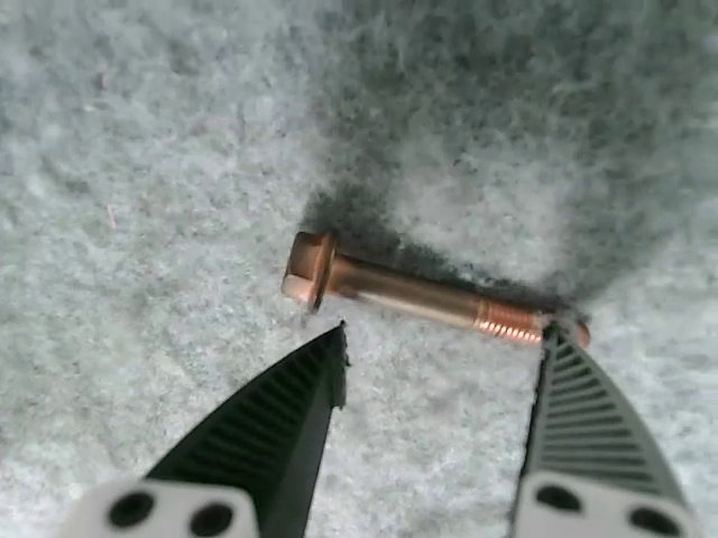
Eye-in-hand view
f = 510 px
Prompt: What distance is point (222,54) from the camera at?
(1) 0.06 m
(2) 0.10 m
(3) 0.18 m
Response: 2

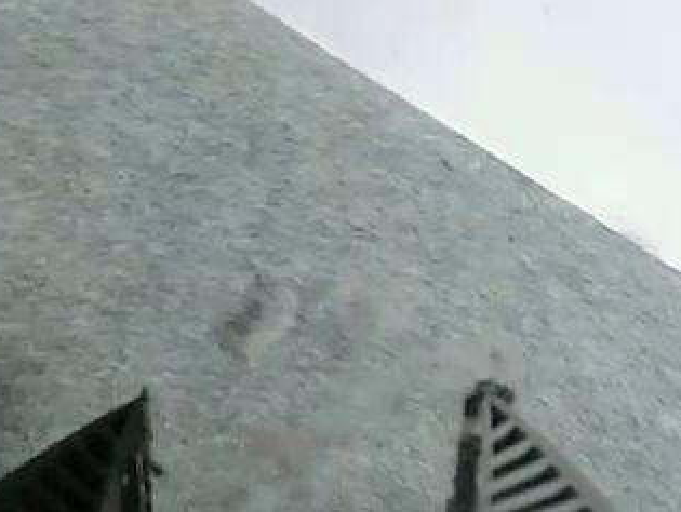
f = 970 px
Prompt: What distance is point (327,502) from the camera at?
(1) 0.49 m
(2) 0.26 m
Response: 2

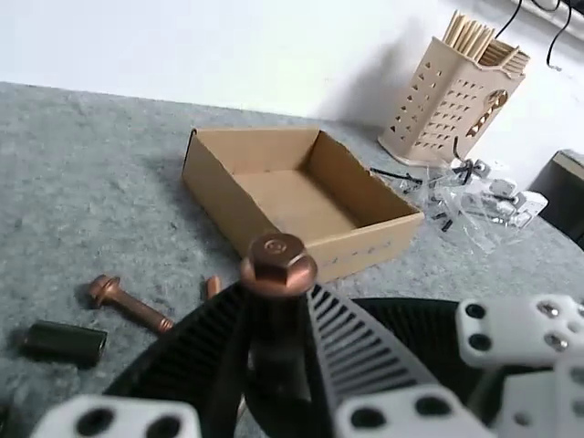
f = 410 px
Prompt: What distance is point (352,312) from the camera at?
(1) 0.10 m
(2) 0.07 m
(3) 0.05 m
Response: 1

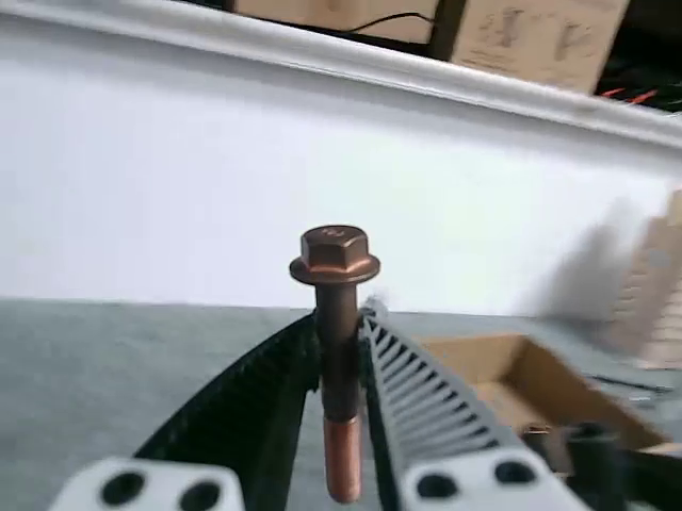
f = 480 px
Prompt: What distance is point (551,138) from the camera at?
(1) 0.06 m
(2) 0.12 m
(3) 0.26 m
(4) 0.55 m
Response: 4

